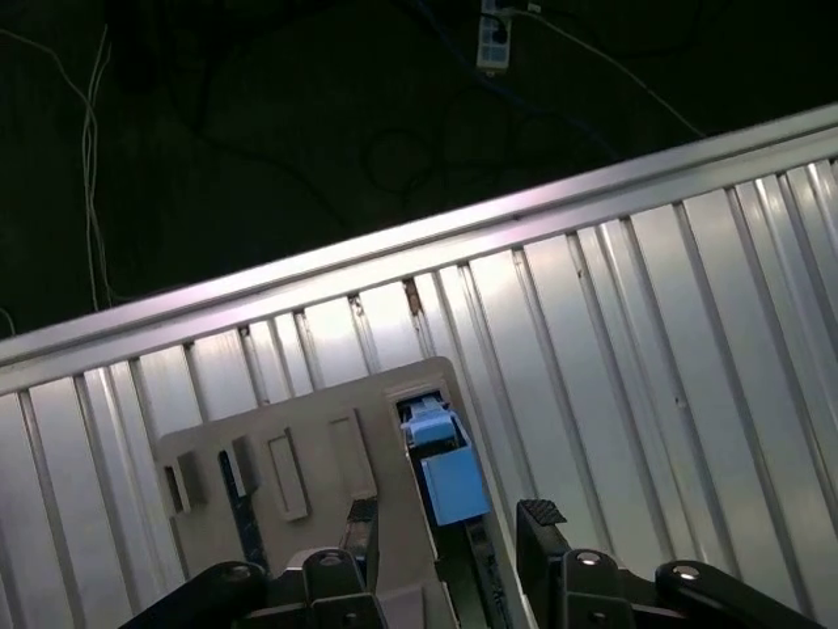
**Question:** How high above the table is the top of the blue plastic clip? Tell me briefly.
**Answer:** Its top is 16.3 cm up.

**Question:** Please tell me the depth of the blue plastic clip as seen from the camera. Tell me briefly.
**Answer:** The blue plastic clip sits about 19.8 cm away.

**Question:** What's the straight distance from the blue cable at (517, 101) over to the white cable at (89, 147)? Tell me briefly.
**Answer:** ~100.5 cm

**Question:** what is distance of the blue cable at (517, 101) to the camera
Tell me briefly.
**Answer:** Around 120.0 cm.

